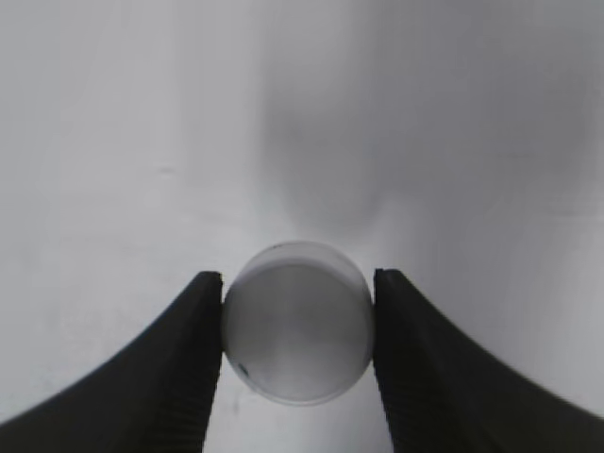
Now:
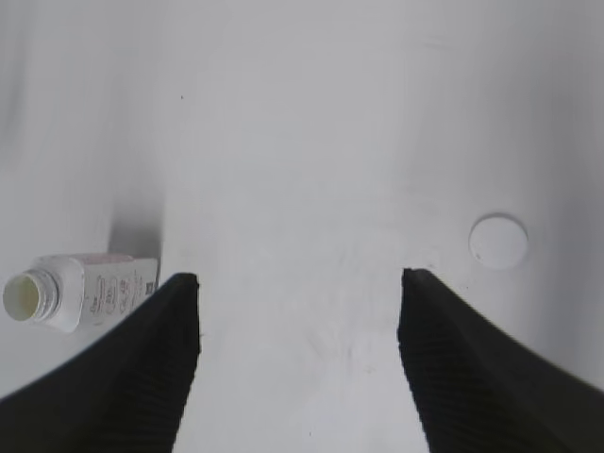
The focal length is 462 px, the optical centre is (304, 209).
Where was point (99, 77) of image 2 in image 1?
out of view
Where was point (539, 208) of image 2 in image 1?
[417, 161]
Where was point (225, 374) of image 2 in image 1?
out of view
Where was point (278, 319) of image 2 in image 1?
out of view
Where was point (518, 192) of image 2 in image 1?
[376, 127]
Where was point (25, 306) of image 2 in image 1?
out of view
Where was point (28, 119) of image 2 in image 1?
out of view
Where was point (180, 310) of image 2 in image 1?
on the gripper
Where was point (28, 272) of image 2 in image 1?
out of view
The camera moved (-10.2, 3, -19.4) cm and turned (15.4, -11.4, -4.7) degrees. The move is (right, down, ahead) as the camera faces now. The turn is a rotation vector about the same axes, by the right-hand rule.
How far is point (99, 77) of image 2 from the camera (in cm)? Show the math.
Match in image 1: out of view, so can't triangulate
Depth by eye ≈ 48.3 cm
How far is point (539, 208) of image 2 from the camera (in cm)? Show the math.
Match in image 1: (417, 161)
Lens distortion: small
Without the rotation = (417, 161) rotated by (-15.4, 11.4, 4.7) degrees = (522, 302)
Disparity in y = 302 - 208 = 94 px
Pixels from centre = 302 - 209 = 93 px
Depth = (focal length · move down - pixels from centre · move ahead) / disparity = (462 · 3 - 93 · (-19.4)) / 94 = (1386 - (-1804.2)) / 94 = 3190.2 / 94 = 33.9 cm
